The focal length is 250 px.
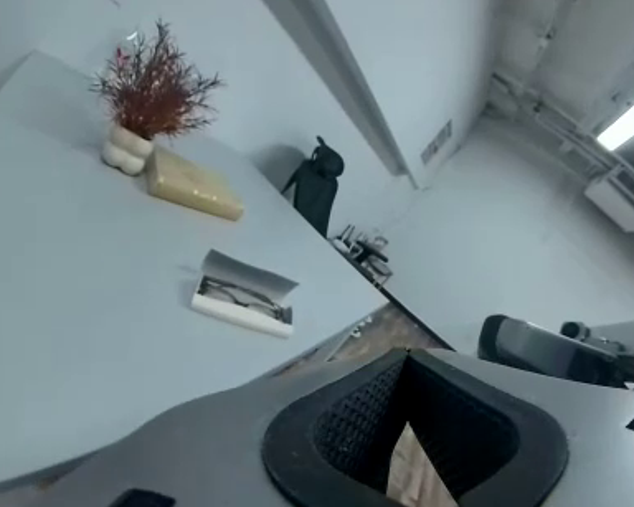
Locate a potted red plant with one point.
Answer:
[156, 96]

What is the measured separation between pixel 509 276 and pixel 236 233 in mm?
3252

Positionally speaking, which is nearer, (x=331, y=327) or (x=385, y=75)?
(x=331, y=327)

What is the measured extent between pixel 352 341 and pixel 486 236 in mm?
2195

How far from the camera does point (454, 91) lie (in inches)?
70.28

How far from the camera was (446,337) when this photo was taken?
2952 mm

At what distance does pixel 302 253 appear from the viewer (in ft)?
2.527

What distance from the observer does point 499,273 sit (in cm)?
261.6

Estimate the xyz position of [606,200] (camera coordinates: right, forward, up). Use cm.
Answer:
(333.0, 160.8, 57.1)

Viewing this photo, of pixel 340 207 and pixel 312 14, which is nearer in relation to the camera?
pixel 312 14

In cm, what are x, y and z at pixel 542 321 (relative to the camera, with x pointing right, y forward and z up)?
(277.9, 231.0, -97.9)

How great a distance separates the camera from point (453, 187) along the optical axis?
2.931m

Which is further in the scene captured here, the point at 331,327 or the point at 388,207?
the point at 388,207

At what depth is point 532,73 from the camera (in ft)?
4.709

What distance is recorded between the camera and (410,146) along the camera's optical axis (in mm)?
2046

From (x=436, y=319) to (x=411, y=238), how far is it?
1.159m

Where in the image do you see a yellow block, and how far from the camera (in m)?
(190, 184), 0.538 m

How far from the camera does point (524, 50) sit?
1351mm

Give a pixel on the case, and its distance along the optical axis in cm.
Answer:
[243,298], 40.8 cm

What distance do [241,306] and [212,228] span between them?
23.9 cm
